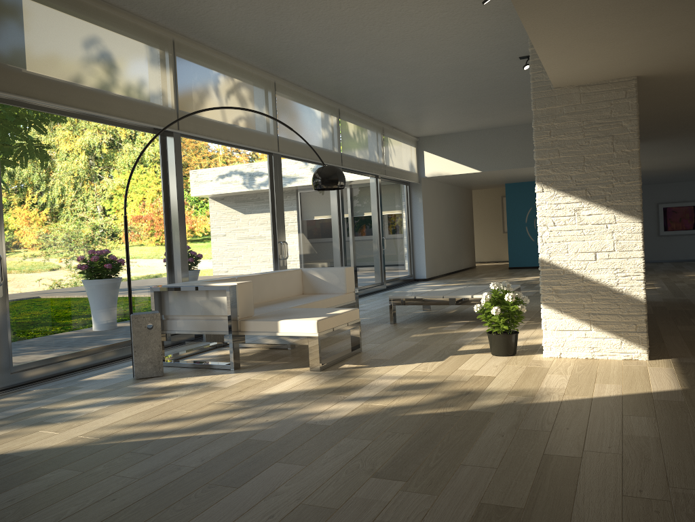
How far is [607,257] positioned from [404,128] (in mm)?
7788

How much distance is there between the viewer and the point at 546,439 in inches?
106

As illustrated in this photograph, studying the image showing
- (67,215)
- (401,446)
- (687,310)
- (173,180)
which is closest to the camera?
(401,446)

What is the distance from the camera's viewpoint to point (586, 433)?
2743 millimetres

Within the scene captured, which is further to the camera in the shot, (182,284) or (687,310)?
(687,310)

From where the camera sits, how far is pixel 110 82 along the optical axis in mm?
5099

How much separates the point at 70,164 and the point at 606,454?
14.4 ft

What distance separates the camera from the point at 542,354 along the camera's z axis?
14.9ft

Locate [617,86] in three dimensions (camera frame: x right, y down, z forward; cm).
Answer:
(186, -115, 416)

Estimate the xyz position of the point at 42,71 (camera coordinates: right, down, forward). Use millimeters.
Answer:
(-2282, -1361, 4501)

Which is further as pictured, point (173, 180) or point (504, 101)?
point (504, 101)

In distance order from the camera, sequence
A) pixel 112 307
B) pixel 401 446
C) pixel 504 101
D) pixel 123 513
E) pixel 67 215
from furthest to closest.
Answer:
pixel 504 101
pixel 112 307
pixel 67 215
pixel 401 446
pixel 123 513

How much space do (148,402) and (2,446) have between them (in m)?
0.88

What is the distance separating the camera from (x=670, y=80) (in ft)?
14.1

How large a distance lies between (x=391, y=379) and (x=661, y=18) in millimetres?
2572

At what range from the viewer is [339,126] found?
924cm

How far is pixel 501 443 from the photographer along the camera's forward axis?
2.66 meters

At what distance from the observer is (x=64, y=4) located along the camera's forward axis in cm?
471

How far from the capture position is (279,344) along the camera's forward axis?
5384 millimetres

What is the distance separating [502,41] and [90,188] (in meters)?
4.56

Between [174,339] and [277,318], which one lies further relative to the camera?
[174,339]

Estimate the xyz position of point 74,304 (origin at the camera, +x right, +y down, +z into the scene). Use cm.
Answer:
(-221, 42, 487)

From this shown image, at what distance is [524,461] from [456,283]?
937cm
